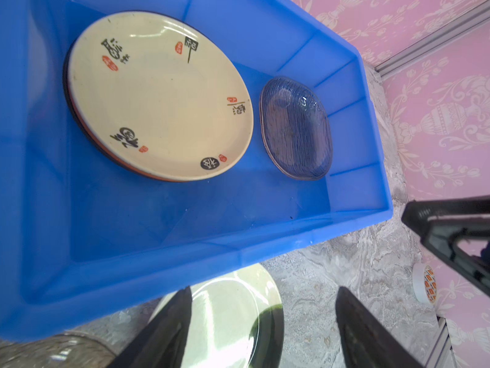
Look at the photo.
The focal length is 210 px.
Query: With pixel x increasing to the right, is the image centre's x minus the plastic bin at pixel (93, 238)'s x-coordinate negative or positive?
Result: positive
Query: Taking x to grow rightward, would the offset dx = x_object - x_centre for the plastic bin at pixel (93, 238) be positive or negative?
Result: negative
